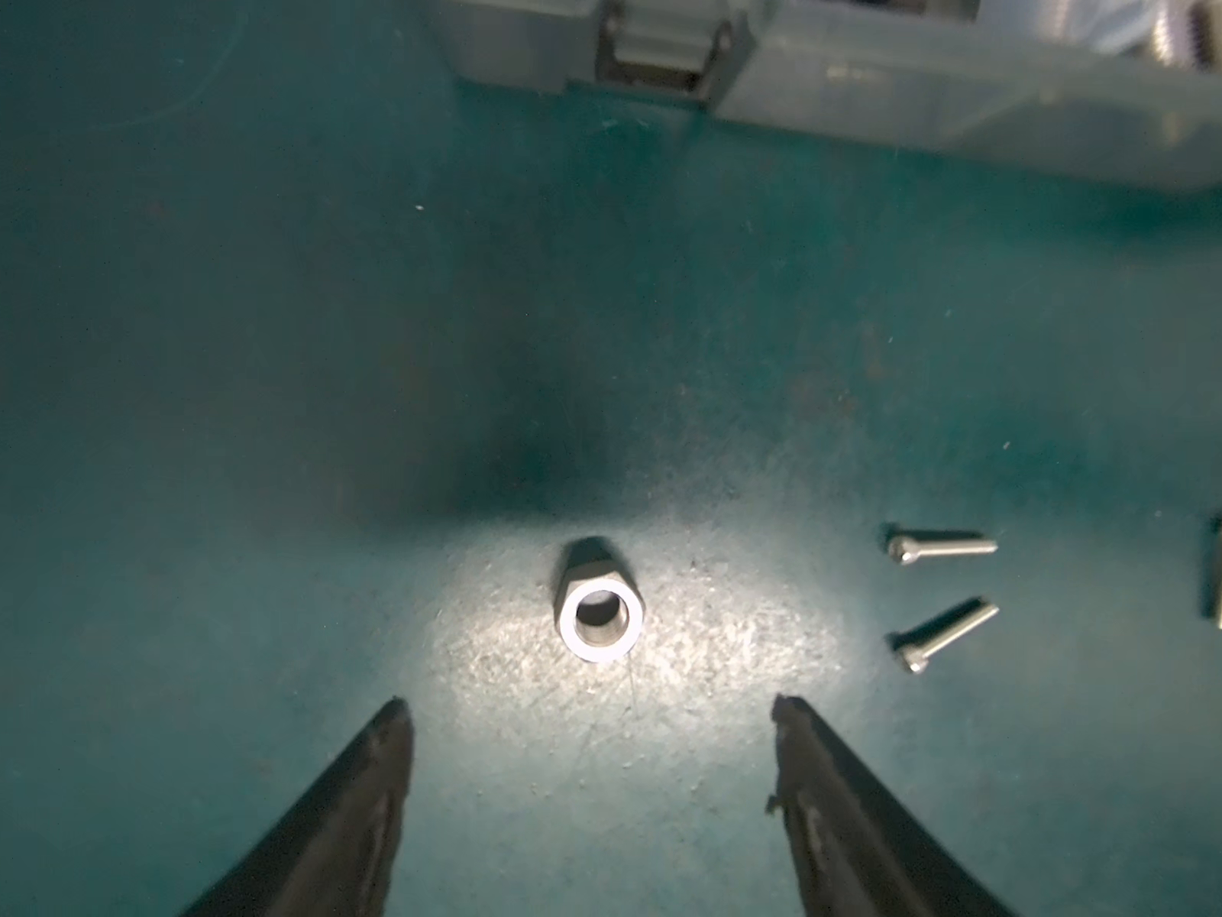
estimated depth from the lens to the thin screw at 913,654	0.17 m
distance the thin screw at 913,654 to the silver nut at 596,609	0.10 m
